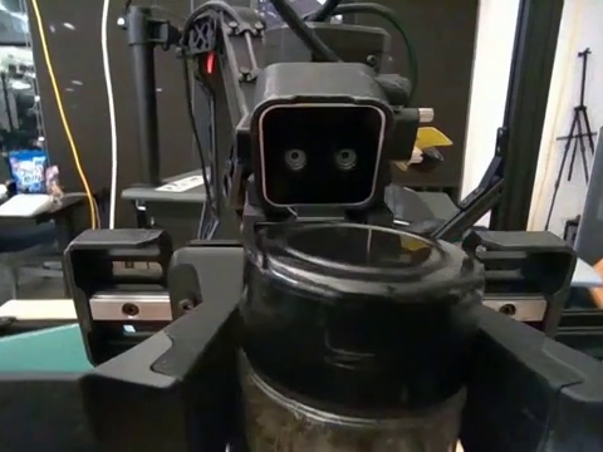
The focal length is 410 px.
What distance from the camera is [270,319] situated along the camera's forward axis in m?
0.071

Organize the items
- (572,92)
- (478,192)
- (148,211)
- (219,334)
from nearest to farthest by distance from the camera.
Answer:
(219,334) < (478,192) < (148,211) < (572,92)

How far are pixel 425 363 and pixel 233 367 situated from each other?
0.128 ft

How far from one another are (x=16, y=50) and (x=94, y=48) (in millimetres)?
1344

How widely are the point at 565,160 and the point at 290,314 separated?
321.7 cm

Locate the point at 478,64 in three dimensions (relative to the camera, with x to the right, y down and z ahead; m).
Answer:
(1.181, -1.083, 2.768)

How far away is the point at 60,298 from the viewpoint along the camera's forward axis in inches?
110.72

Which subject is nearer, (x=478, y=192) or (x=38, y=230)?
(x=478, y=192)

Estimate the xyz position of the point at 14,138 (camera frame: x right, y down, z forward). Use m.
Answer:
(-2.319, -0.705, 3.181)

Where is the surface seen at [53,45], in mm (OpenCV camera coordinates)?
(-1444, -1048, 2304)

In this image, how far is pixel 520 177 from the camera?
1.678ft

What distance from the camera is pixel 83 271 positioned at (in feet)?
0.468

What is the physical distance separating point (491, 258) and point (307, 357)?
0.105m

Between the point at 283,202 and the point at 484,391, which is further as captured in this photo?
the point at 283,202

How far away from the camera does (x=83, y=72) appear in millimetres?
2318

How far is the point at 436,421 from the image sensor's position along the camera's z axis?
0.242ft

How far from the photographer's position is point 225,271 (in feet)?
0.414

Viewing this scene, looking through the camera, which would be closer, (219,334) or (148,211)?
(219,334)

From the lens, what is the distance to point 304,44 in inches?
7.61

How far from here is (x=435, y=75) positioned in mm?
2614

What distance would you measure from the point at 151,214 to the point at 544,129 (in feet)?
2.725

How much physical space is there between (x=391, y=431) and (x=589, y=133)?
126.71 inches

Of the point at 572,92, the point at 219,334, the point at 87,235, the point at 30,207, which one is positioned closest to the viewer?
the point at 219,334
